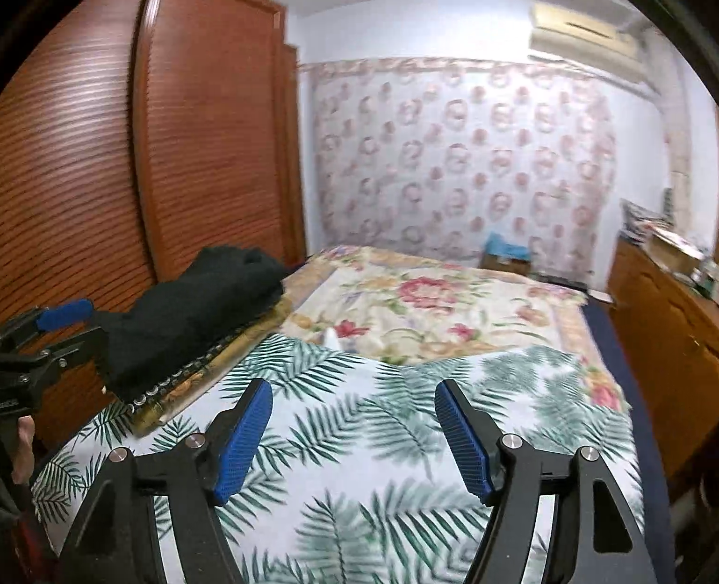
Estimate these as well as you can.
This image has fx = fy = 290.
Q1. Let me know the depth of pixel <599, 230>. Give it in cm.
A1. 143 cm

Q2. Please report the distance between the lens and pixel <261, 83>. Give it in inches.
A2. 40 in

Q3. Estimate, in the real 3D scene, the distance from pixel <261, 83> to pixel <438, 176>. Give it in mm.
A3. 1271 mm

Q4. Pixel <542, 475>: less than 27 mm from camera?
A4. no

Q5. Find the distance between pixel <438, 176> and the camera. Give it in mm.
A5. 1830 mm

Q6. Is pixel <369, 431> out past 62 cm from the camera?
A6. no

